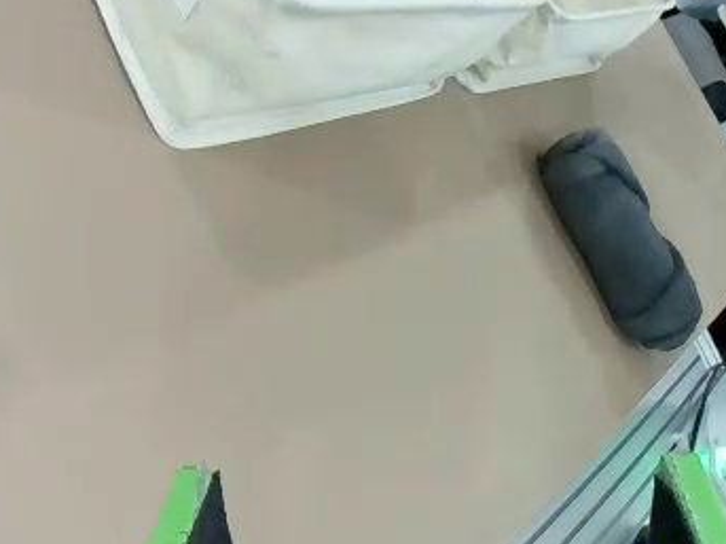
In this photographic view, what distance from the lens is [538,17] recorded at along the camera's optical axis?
0.594 metres

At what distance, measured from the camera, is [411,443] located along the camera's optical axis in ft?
1.576

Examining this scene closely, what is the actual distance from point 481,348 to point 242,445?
0.702 ft

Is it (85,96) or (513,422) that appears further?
(513,422)

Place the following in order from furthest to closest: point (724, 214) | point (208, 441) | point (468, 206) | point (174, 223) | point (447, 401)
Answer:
1. point (724, 214)
2. point (468, 206)
3. point (447, 401)
4. point (174, 223)
5. point (208, 441)

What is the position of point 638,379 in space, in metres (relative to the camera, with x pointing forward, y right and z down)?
(0.664, 0.250, 0.099)

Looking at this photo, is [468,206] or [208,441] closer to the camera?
[208,441]

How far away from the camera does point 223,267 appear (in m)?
0.445

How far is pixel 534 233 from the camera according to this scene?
0.645 metres

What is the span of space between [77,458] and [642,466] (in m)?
0.720

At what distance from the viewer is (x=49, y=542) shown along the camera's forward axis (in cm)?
32.6

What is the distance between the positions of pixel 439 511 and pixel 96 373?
233 mm

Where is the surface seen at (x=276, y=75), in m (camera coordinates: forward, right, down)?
(0.419, -0.050, -0.110)

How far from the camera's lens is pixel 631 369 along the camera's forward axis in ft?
2.184

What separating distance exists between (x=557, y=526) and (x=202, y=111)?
548mm

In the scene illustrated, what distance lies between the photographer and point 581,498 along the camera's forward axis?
77.8cm

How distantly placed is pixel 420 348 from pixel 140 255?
0.201 metres

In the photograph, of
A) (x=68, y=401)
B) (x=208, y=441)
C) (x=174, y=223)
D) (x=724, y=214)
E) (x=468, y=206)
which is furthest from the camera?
(x=724, y=214)

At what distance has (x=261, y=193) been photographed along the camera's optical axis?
1.585 ft

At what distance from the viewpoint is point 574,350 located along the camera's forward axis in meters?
0.621

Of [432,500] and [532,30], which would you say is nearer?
[432,500]

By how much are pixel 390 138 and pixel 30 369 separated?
327mm

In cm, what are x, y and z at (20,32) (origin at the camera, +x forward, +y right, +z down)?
(41.3, -20.7, -14.1)
